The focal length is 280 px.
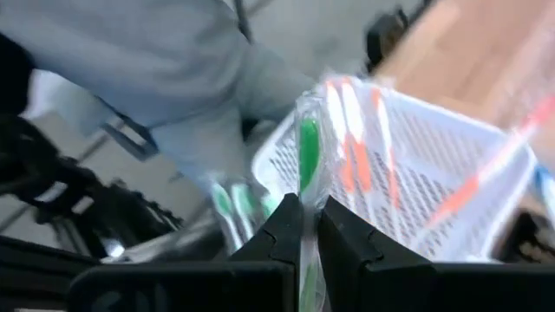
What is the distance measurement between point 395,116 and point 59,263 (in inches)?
12.11

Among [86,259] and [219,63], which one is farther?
[219,63]

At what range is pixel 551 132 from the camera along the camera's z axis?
29.0cm

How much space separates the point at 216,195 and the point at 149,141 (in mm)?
895

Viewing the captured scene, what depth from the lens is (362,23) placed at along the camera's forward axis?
5.847 feet

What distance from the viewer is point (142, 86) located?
0.641m

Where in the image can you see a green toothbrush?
(309, 156)

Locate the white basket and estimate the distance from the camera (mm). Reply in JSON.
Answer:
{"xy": [452, 165], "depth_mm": 275}

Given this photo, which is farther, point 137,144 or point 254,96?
point 137,144

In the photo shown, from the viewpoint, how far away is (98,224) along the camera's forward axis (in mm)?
399

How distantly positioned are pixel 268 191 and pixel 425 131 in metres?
0.162

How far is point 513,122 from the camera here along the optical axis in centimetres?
30.7

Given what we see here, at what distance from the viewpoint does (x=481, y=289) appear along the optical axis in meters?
0.034

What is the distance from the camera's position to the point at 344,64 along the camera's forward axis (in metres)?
1.641

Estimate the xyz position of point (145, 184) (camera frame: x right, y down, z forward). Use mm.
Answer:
(-687, 139, 1430)

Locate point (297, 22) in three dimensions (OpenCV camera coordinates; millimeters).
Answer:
(137, -969, 1993)

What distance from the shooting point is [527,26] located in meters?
0.366

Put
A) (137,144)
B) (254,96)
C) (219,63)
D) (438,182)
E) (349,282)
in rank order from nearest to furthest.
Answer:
(349,282) → (438,182) → (219,63) → (254,96) → (137,144)
